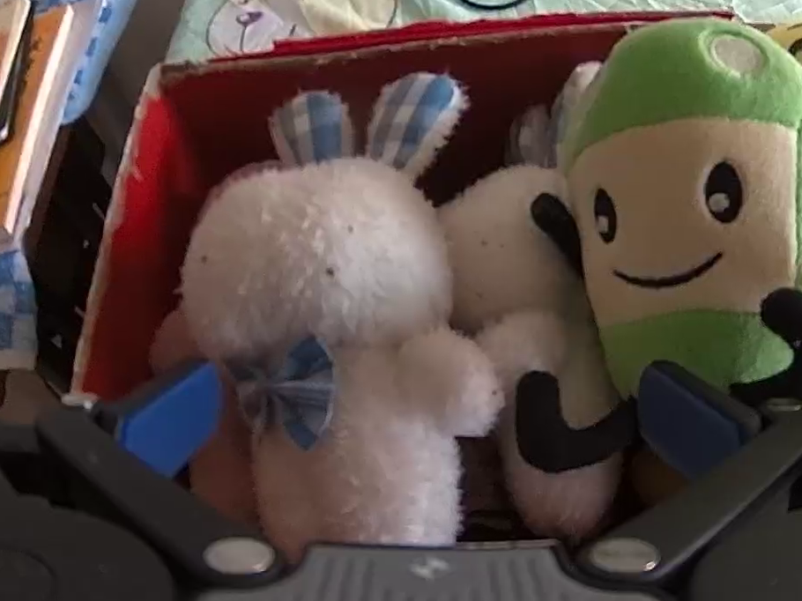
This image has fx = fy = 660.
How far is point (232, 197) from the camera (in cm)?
17.4
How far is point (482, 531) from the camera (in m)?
0.178
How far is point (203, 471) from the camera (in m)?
0.207
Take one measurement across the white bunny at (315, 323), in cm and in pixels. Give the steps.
Physical size: about 7.2 cm
Opposite edges: (195, 339), (450, 306)
Size in the image = sqrt((450 - 195)^2 + (339 - 306)^2) = 257 px
